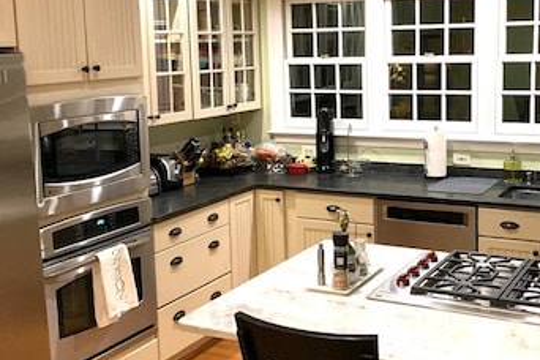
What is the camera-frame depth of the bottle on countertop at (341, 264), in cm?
260.9
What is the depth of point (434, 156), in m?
4.699
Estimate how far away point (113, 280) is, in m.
3.463
